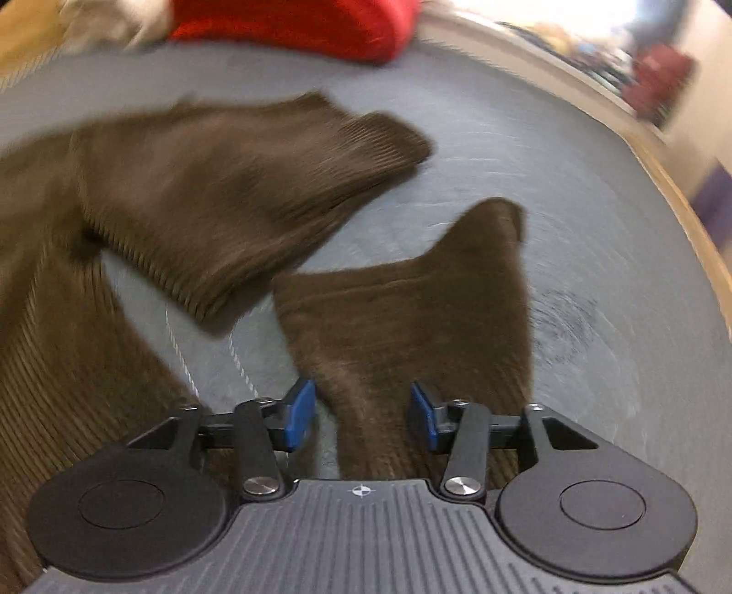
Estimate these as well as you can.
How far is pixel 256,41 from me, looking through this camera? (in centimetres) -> The camera is 56.7 cm from pixel 256,41.
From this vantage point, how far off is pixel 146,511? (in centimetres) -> That's 4.3 cm.
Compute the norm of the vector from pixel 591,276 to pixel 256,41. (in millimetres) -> About 804 mm, straight-line.
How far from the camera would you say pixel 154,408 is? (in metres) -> 0.133 m.
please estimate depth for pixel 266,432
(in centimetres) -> The depth is 8.0 cm.
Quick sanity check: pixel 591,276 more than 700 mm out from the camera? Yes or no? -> No.
